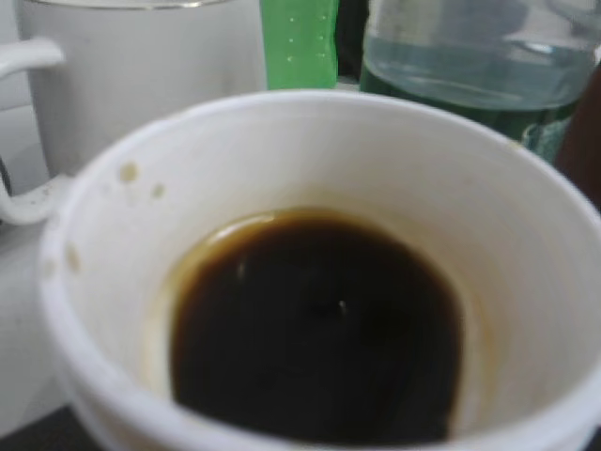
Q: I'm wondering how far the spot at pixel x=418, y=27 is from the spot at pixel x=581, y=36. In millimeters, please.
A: Somewhere around 35 millimeters.
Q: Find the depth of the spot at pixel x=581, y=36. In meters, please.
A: About 0.102 meters from the camera.
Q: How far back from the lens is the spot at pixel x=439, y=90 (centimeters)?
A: The spot at pixel x=439, y=90 sits about 11.0 centimeters away.
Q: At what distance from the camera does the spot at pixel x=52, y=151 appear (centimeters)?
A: That's 16.2 centimeters.
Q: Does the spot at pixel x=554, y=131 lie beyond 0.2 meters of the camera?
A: Nope
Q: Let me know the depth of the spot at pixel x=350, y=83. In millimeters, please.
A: Roughly 321 millimeters.
